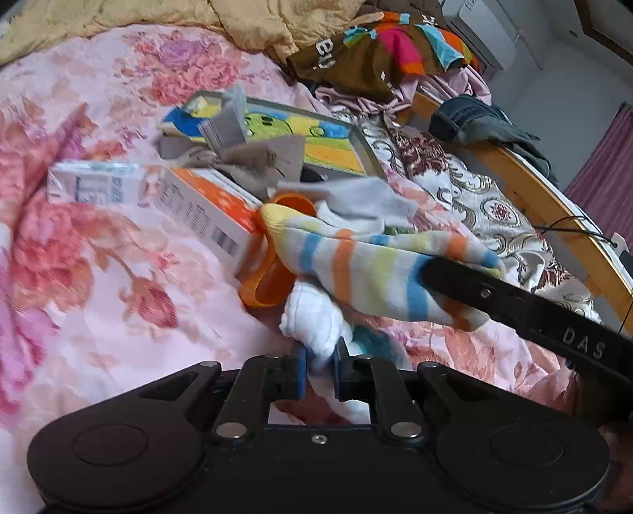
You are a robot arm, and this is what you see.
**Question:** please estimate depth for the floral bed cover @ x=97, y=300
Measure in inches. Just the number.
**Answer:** 6.7

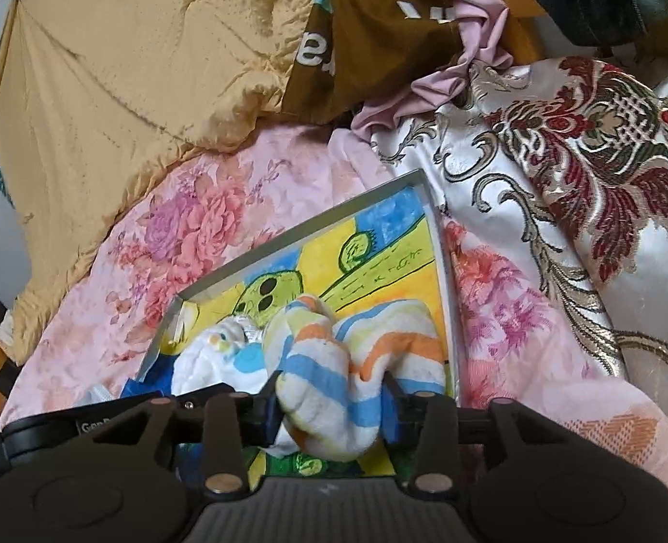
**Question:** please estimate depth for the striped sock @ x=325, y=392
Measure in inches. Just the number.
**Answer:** 4.6

